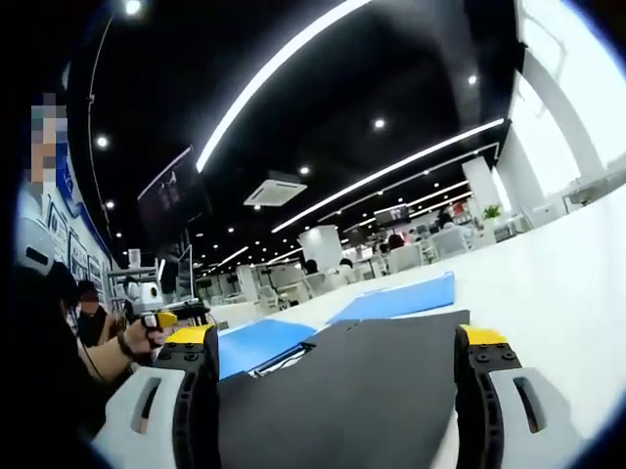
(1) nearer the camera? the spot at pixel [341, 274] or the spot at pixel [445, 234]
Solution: The spot at pixel [445, 234]
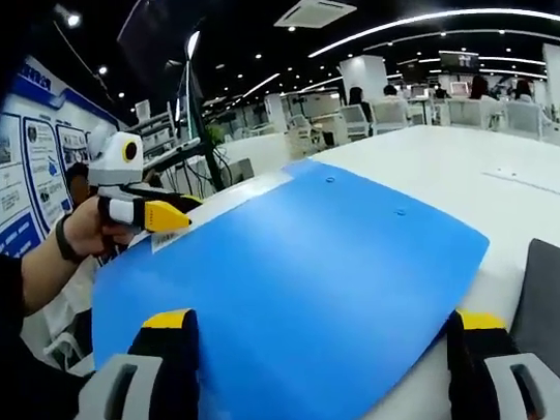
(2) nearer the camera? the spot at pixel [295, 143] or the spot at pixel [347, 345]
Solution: The spot at pixel [347, 345]
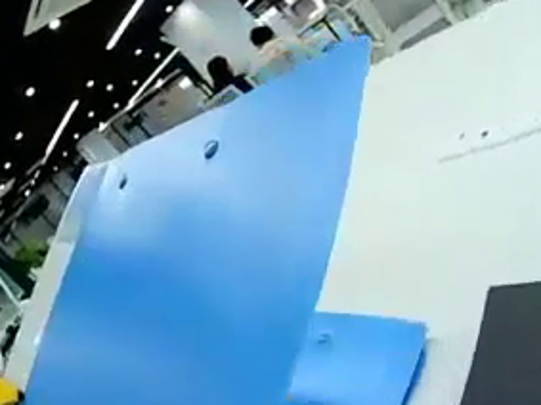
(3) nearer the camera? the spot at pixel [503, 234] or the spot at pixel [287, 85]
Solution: The spot at pixel [287, 85]
